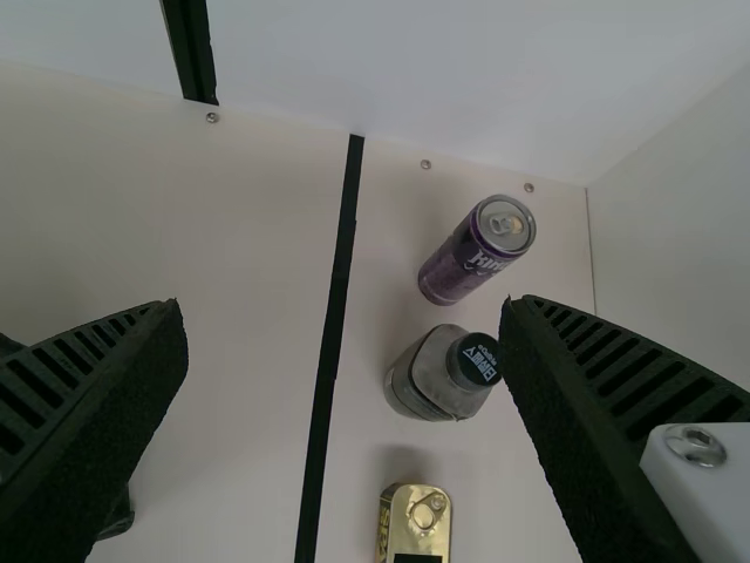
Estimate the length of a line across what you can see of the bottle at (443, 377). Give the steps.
Actual size ≈ 8.5 cm
Edges: (430, 422), (458, 326)
Size in the image = √((458 - 430)² + (422 - 326)²) = 100 px
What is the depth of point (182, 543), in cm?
38.2
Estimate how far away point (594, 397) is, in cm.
7.7
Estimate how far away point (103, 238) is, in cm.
45.0
